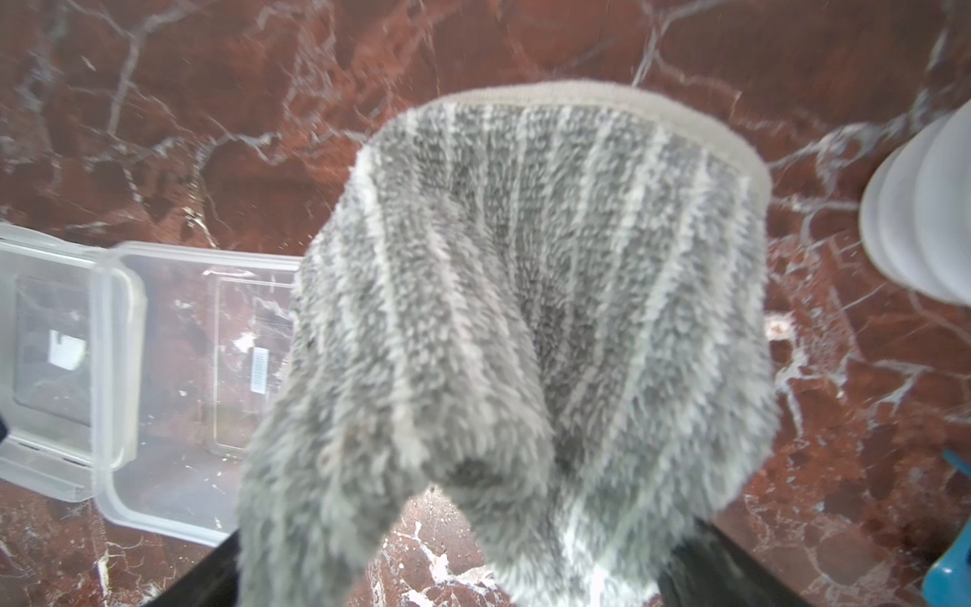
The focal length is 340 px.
How far left or right of the fingertips is the barcode sticker near column 261, row 355 in centimetres?
Answer: Left: 17.8 centimeters.
How far ahead of your fingertips is the barcode sticker near column 261, row 355, counting only the way the gripper faces in centimetres?
Answer: 17.1 centimeters.
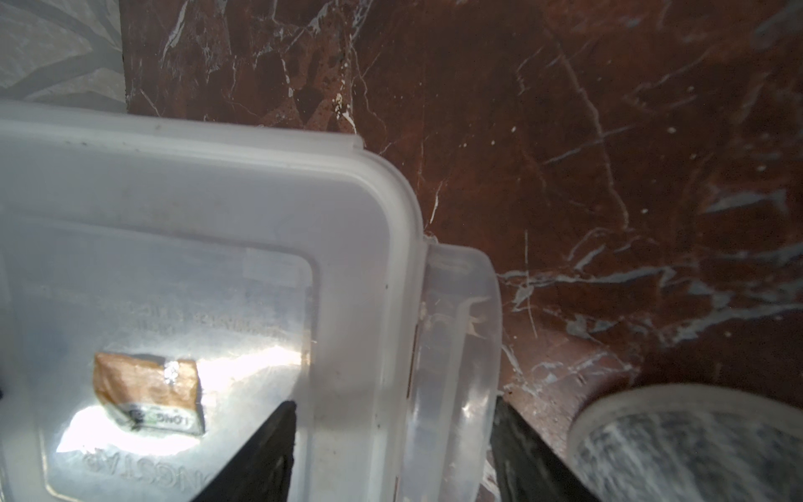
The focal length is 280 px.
How far left or right of the fingertips is the grey cloth near column 670, row 443 in centimetres?
Answer: Right: 8.6 centimeters.
